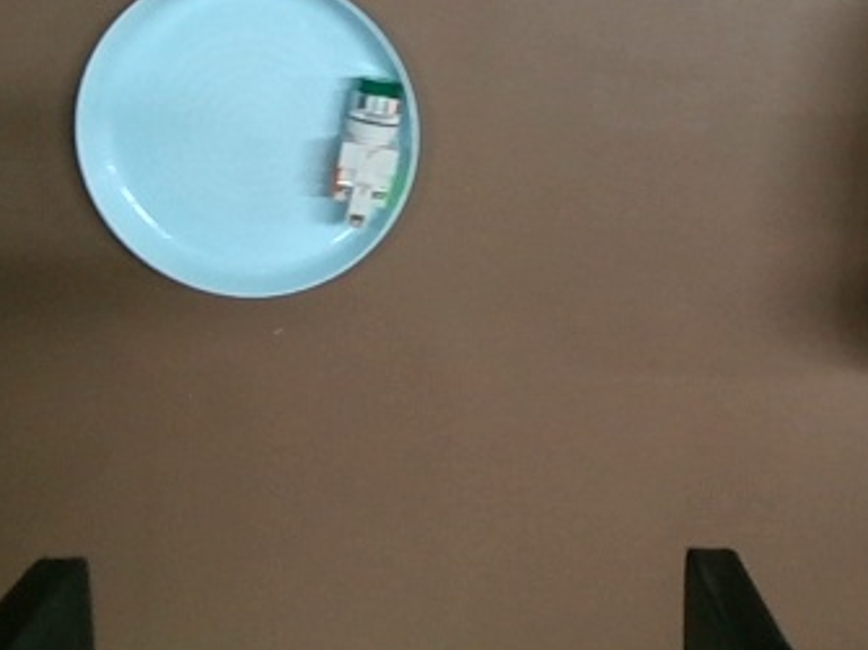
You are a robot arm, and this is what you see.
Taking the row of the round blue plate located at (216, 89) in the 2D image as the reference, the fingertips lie below it.
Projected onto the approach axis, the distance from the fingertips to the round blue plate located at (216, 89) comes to 0.40 m.
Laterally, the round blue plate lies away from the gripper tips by 0.12 m left.
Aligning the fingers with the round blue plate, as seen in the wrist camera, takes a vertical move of 0.09 m up.
